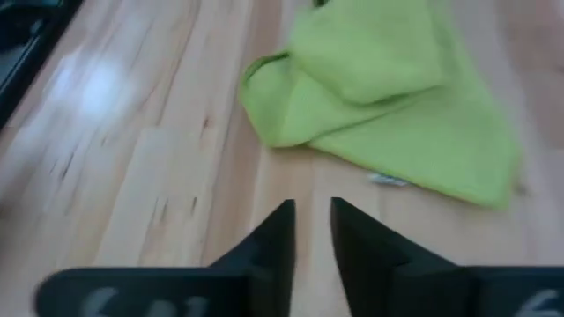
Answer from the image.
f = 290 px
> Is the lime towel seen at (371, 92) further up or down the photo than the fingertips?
Up
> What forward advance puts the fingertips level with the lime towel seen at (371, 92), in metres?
0.098 m
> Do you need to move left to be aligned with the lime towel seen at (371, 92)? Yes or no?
No
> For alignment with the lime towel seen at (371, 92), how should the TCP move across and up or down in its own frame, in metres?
0.047 m right, then 0.033 m up
